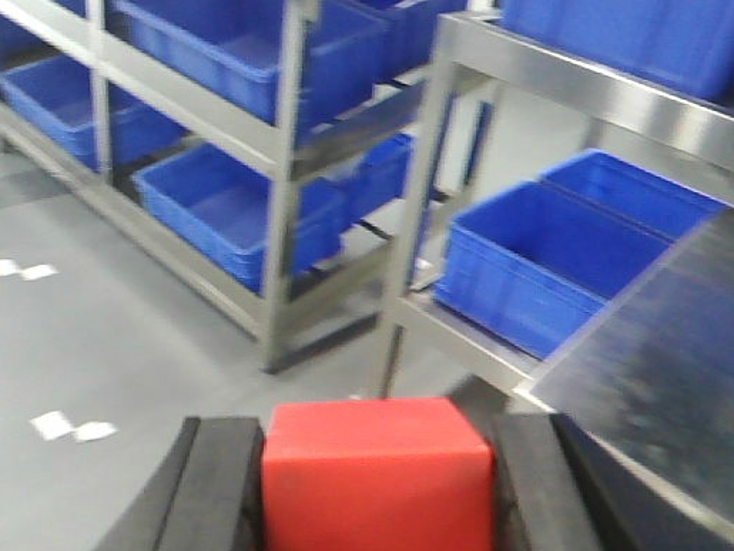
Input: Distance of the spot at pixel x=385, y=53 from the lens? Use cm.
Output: 151.3 centimetres.
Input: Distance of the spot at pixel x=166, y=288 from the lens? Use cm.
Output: 181.2 centimetres.
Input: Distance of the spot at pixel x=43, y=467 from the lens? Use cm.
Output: 130.8 centimetres.
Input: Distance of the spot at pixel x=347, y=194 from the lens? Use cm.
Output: 165.6 centimetres.
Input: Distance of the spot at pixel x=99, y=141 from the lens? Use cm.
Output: 176.1 centimetres.
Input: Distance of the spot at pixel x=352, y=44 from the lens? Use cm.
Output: 138.4 centimetres.
